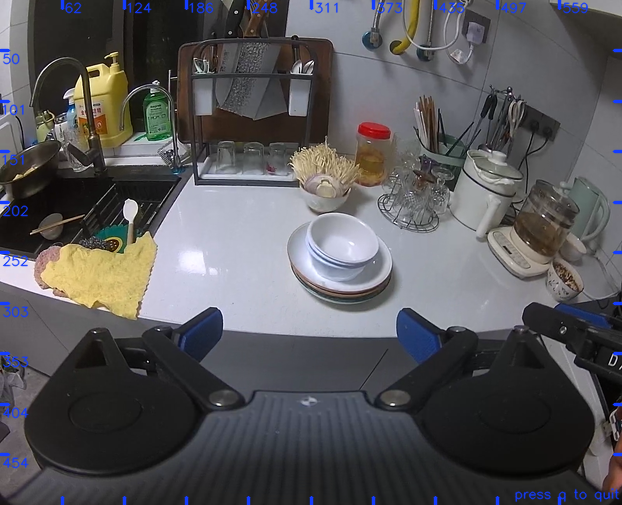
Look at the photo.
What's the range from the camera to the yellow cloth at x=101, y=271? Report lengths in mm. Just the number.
443
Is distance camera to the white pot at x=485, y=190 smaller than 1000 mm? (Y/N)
Y
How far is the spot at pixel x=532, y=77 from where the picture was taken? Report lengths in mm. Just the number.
636
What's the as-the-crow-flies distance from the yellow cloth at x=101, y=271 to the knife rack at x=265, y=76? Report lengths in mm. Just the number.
528
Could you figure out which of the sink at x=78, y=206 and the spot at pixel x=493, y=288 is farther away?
sink at x=78, y=206
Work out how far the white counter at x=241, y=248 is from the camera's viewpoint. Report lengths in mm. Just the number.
554
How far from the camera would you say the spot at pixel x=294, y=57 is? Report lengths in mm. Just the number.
578
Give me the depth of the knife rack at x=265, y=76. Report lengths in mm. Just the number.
561
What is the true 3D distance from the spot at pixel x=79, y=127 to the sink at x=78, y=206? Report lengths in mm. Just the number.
277
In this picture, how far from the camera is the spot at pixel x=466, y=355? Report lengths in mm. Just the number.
78
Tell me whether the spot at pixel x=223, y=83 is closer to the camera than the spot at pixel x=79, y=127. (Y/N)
Y
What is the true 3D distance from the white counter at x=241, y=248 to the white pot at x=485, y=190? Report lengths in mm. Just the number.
598
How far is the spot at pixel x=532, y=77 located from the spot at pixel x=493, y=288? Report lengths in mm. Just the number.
752
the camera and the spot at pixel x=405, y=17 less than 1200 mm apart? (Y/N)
Y
